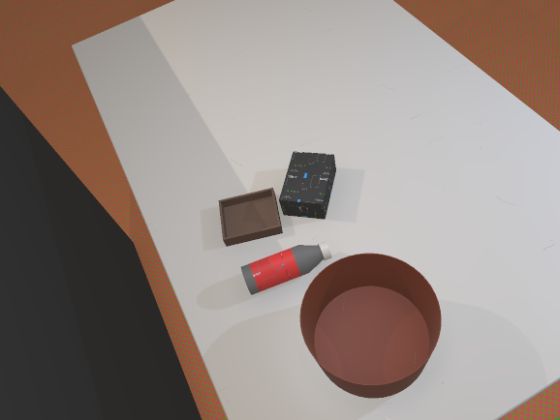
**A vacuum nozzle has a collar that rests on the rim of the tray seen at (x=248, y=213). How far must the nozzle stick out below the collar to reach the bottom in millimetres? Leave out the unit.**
19

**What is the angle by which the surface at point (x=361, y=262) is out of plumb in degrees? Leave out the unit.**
4

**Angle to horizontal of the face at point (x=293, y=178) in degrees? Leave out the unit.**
0

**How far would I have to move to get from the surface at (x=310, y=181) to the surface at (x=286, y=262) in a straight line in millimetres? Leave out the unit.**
164

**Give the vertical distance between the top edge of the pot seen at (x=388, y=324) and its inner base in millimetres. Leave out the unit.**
92

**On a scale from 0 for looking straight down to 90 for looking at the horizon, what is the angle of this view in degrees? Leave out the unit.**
36

